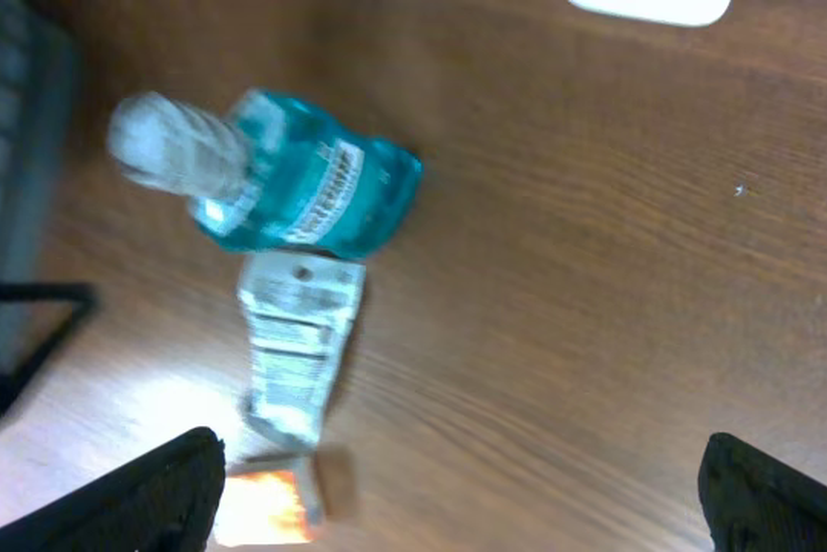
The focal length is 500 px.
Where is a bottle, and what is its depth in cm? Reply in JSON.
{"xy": [291, 183], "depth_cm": 21.8}
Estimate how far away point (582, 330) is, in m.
0.294
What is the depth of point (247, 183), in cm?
20.5
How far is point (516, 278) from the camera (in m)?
0.306
